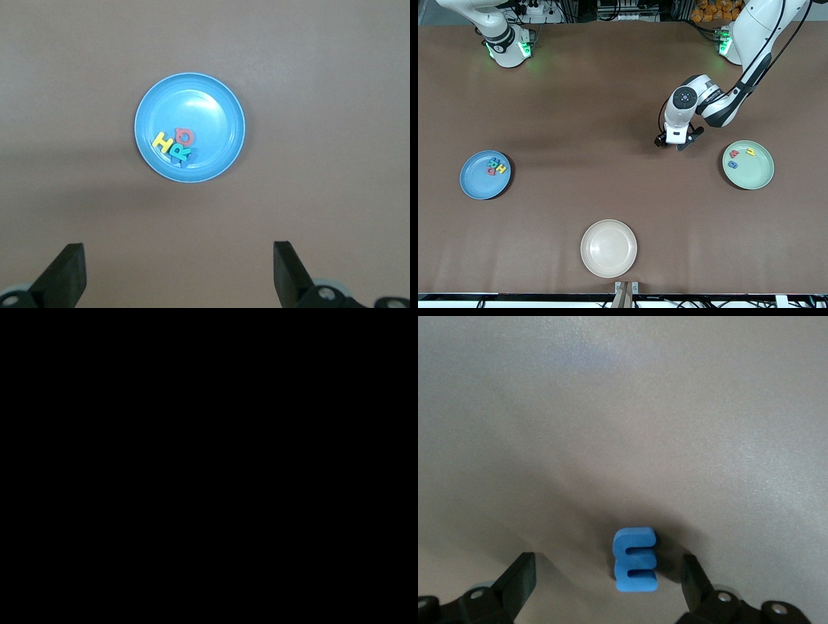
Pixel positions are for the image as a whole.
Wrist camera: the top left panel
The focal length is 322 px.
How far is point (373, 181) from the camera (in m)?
0.61
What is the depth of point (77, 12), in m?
0.58
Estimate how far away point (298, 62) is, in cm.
59.0
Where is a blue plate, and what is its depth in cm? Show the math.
Pixel: (208, 107)
Edge pixels: (134, 127), (245, 127)
Size in pixels = 245 - 134 = 111 px
Physical size ≈ 19.9 cm
Distance = focal length × physical size / size in pixels = 322 × 19.9 / 111 = 57.7 cm
